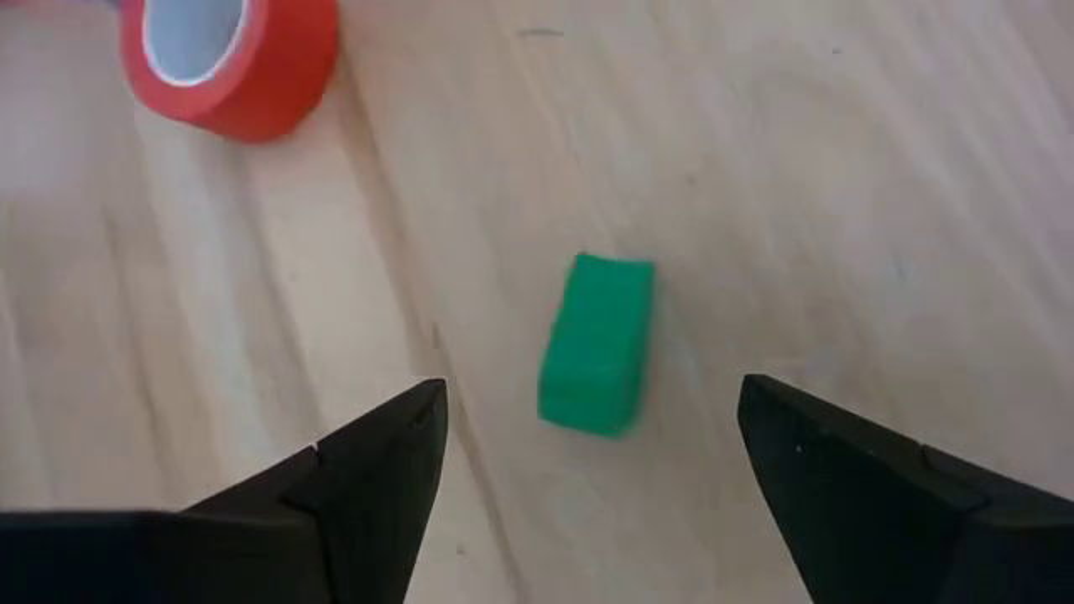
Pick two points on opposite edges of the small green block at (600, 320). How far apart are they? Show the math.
Physical span ≈ 3.7 cm
Edge pixels: (584, 432), (609, 259)
Apparent span = √((609 - 584)² + (432 - 259)²) = 175 px
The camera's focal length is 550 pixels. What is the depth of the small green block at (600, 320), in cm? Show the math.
Distance from the camera = focal length × physical span / apparent span = 550 × 3.7 / 175 = 11.6 cm
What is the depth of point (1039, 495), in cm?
6.1
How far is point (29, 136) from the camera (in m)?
0.22
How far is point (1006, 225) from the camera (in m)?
0.10
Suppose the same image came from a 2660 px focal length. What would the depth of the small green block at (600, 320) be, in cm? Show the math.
Distance from the camera = focal length × physical span / apparent span = 2660 × 3.7 / 175 = 56.2 cm
